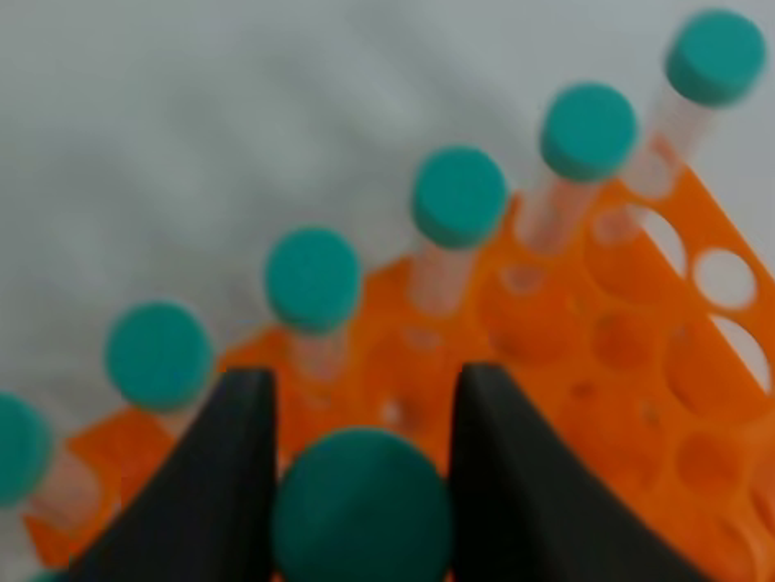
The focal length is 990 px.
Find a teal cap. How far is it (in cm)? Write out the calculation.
Position in the image: (361, 509)
Edges: (276, 504), (449, 504)
Size in pixels = 449 − 276 = 173 px
Actual size ≈ 1.8 cm
Depth = focal length × actual size / size in pixels = 990 × 1.8 / 173 = 10.3 cm
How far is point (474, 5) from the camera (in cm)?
40.9
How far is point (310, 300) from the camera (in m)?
0.213
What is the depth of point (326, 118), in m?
0.383
